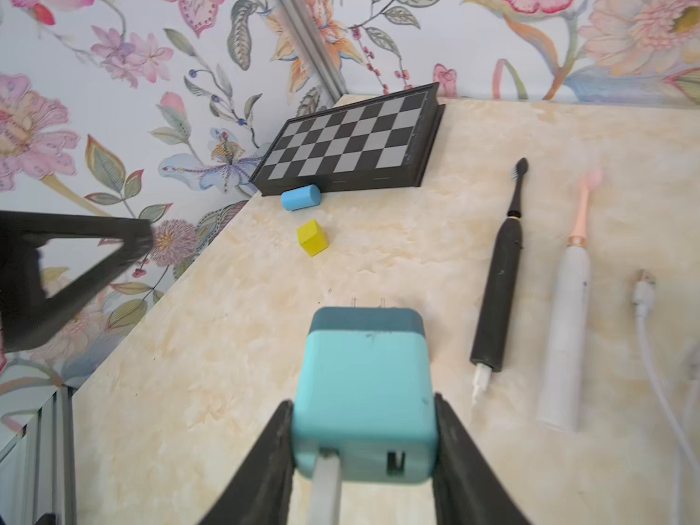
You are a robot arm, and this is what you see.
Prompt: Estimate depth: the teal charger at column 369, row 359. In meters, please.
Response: Roughly 0.09m.

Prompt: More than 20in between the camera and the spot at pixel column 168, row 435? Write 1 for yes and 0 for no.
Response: 0

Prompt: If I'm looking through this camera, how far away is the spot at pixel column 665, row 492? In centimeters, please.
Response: Roughly 18cm.

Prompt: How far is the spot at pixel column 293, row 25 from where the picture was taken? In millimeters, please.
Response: Roughly 592mm.

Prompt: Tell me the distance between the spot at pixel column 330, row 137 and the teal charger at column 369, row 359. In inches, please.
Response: Roughly 18in.

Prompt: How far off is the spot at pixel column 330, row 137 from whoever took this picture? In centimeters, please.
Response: Roughly 49cm.

